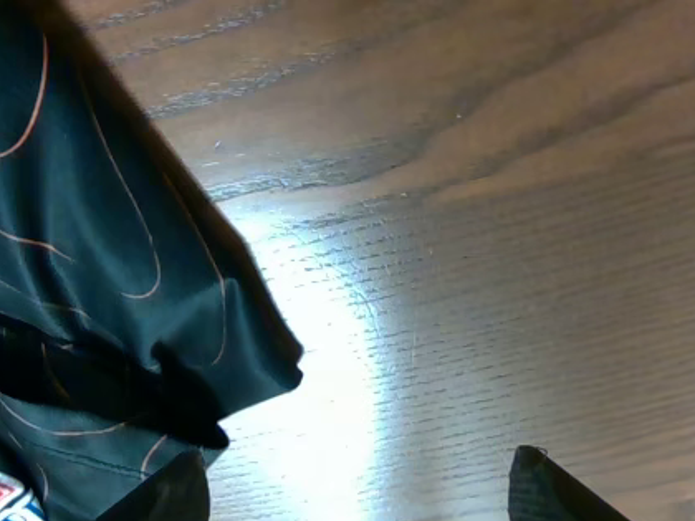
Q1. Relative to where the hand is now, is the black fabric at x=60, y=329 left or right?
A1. Left

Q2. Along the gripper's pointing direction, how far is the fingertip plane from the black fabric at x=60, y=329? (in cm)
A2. 9.4 cm

